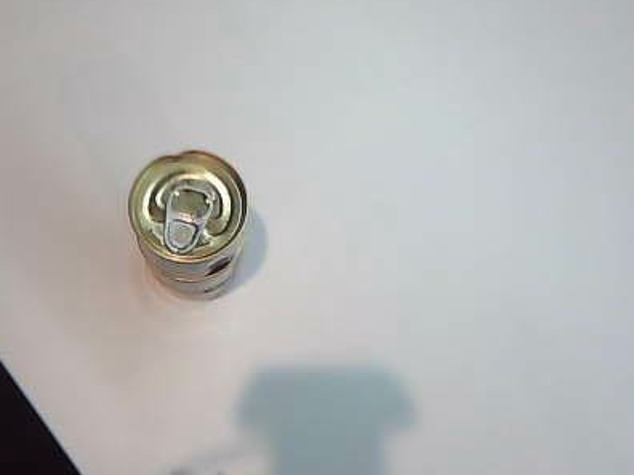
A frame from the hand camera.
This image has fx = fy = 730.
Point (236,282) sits 43.4 cm from the camera.
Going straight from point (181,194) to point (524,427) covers 24.8 cm.
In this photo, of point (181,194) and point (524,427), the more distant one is point (524,427).
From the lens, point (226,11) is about 46.5 cm away.
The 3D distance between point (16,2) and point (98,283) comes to 18.9 cm.
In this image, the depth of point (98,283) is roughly 42.3 cm.
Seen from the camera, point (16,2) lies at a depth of 44.9 cm.
